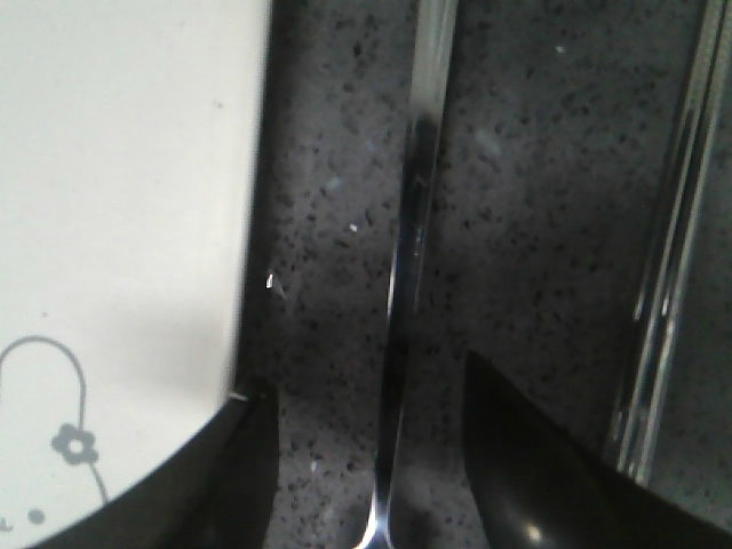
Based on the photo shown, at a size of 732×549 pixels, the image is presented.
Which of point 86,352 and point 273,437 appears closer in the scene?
point 273,437

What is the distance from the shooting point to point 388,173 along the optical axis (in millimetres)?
135

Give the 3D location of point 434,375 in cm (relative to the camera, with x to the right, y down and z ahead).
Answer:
(1.8, 2.9, 14.2)

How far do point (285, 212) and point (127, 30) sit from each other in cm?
5.4

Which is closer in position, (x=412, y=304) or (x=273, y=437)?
(x=273, y=437)

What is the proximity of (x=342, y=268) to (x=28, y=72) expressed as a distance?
0.282ft

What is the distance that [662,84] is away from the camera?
0.427 feet

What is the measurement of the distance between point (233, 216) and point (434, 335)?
57 mm

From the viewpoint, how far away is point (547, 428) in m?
0.09

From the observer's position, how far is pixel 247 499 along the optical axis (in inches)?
3.45

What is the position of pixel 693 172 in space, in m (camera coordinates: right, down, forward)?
(0.077, -0.021, 0.132)

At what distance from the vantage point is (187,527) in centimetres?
6.5

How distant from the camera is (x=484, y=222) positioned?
13.6 cm

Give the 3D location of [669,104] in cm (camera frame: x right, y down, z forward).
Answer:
(7.1, -3.6, 13.1)

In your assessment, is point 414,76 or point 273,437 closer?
point 273,437

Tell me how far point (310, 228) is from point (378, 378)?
0.04 meters

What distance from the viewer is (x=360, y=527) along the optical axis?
0.15 m

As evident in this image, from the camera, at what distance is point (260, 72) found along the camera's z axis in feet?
0.42

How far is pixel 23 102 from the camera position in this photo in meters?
0.13
